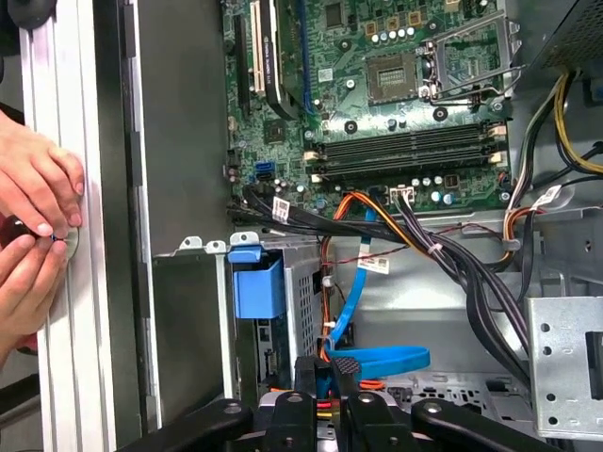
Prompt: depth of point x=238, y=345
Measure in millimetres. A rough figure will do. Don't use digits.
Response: two hundred fourteen millimetres

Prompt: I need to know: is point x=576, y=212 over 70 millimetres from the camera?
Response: yes

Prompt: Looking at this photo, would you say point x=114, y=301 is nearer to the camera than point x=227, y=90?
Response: yes

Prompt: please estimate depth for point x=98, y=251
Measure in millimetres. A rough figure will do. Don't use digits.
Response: four hundred thirty-seven millimetres

